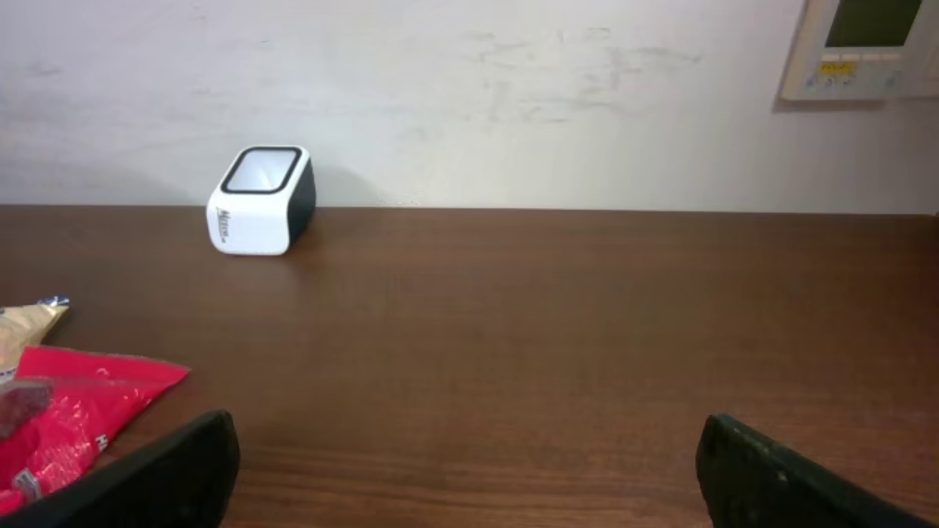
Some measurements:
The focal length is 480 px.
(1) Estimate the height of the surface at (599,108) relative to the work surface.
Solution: about 13.0 cm
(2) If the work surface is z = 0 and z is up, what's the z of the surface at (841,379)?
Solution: about 0.0 cm
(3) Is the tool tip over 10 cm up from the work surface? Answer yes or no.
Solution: yes
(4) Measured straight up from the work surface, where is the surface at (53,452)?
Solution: about 1.8 cm
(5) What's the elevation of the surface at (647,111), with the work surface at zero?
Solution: about 12.6 cm
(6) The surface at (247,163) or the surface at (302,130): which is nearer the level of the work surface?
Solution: the surface at (247,163)
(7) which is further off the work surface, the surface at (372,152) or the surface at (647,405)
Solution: the surface at (372,152)
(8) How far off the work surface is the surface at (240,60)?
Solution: about 18.4 cm
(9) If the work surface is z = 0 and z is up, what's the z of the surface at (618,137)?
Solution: about 9.5 cm
